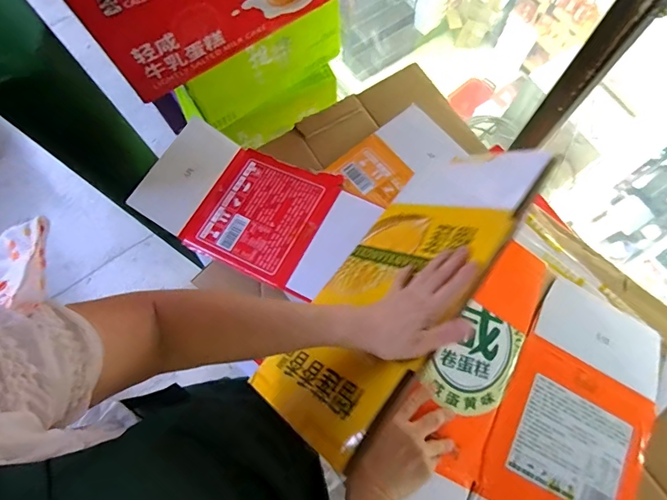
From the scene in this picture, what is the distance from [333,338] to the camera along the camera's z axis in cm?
38.1

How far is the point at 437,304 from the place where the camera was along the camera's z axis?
0.406 m

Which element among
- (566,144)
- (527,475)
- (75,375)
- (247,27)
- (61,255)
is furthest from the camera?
(61,255)

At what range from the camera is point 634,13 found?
1.839 feet

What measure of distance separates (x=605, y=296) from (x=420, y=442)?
0.417m

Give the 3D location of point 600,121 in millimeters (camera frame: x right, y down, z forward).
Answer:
(895, -430, 1379)

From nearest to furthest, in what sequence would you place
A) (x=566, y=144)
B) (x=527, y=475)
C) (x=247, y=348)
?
(x=247, y=348) < (x=527, y=475) < (x=566, y=144)

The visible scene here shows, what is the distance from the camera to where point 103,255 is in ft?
5.256

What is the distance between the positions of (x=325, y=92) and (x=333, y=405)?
0.748 m

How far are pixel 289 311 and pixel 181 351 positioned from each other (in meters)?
0.107

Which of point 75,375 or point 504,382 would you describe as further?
point 504,382

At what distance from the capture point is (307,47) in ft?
2.756

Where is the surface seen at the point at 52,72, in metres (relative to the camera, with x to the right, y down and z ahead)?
(-0.309, -0.195, 0.453)

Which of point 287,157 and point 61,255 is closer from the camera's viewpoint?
point 287,157

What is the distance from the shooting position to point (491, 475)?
1.684 feet

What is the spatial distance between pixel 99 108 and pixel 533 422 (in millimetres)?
701

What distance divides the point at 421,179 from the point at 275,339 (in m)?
0.359

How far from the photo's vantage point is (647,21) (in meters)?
0.577

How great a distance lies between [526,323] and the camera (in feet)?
1.860

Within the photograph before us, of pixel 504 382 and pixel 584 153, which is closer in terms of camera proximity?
pixel 504 382

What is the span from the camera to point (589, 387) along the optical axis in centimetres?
57.0

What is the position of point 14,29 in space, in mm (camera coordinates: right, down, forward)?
(-299, -207, 386)

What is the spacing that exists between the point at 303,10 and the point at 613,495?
32.65 inches
